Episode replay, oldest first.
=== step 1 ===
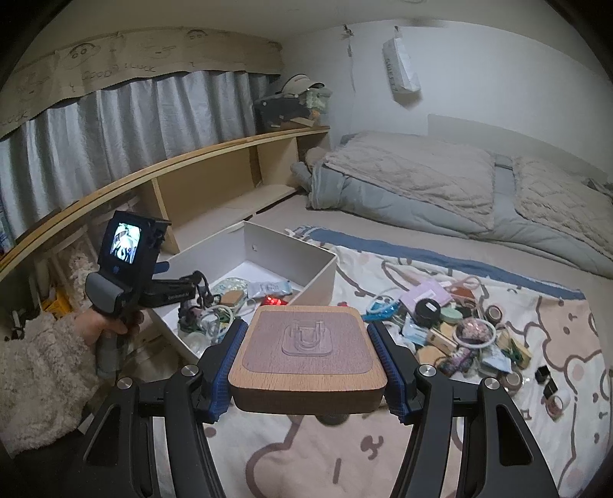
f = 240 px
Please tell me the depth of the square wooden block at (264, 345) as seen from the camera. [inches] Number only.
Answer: 3.9
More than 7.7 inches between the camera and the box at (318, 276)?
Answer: yep
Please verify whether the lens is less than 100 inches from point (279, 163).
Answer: yep
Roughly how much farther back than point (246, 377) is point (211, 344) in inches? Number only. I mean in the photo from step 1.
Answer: 12.0
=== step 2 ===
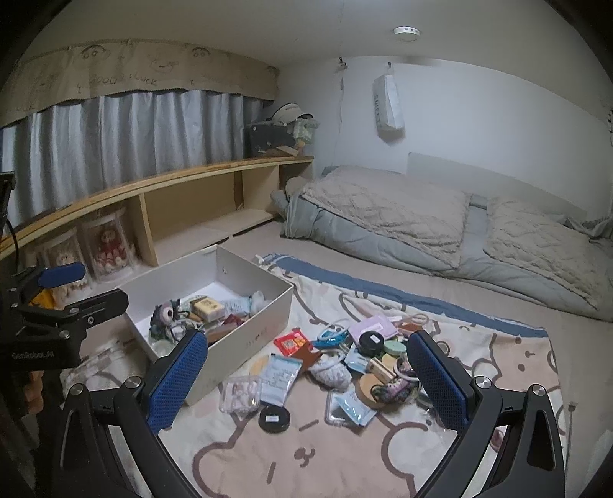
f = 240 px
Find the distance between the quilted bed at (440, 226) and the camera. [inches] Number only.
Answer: 31.3
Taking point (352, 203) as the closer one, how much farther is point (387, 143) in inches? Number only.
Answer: 6.9
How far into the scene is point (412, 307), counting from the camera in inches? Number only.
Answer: 21.8
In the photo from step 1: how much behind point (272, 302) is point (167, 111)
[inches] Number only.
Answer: 9.9
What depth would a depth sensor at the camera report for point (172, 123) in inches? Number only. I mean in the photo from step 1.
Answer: 29.4
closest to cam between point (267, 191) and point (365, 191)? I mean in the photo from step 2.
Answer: point (365, 191)
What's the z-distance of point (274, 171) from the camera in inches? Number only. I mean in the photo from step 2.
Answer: 43.3
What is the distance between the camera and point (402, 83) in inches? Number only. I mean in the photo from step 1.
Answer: 30.8
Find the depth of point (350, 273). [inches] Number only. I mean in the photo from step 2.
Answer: 31.0
